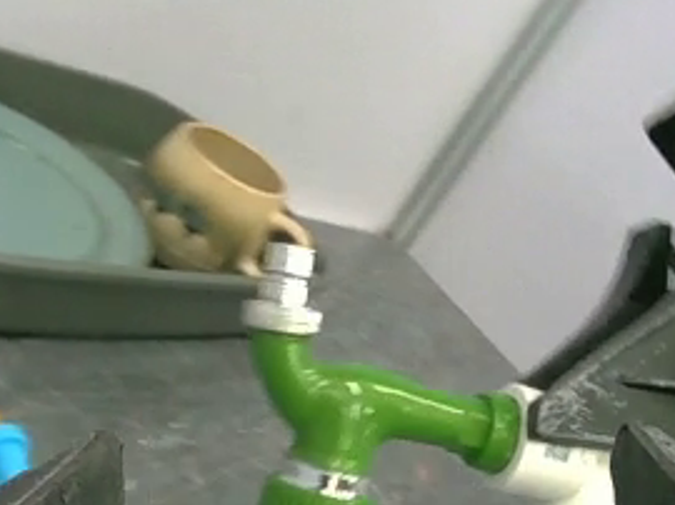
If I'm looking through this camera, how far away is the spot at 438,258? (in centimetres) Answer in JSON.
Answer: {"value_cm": 106.8}
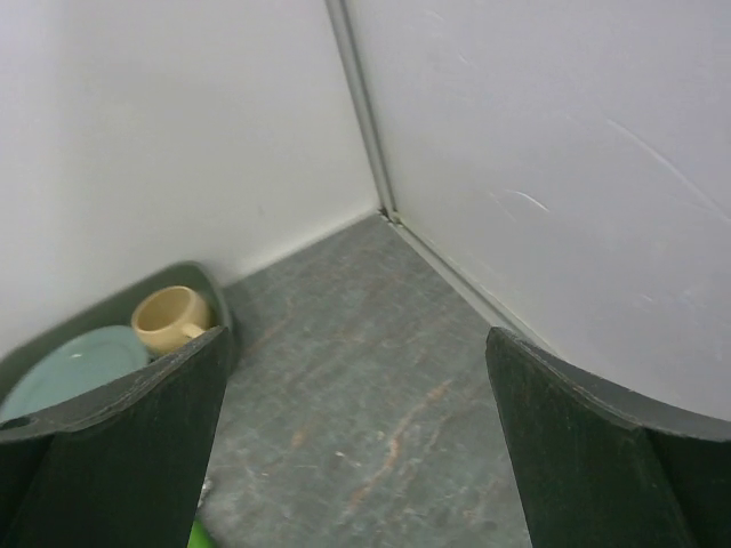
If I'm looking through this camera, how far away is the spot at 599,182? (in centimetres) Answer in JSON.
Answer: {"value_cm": 34.7}
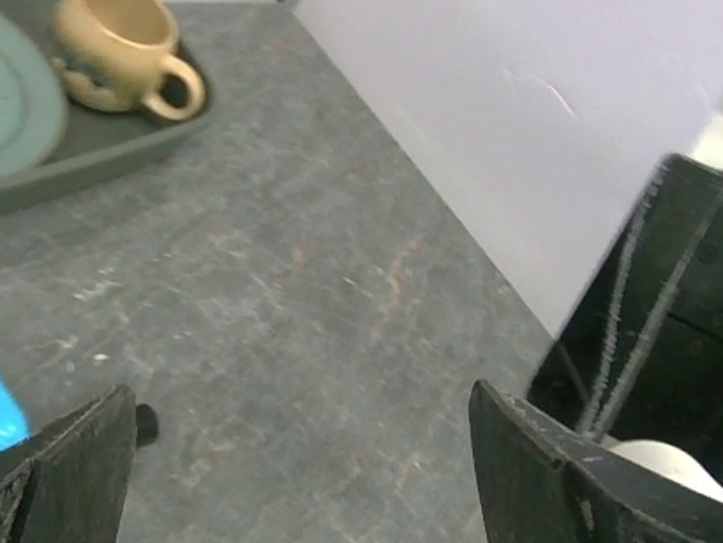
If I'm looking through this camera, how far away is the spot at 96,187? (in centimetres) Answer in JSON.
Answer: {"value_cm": 55.8}
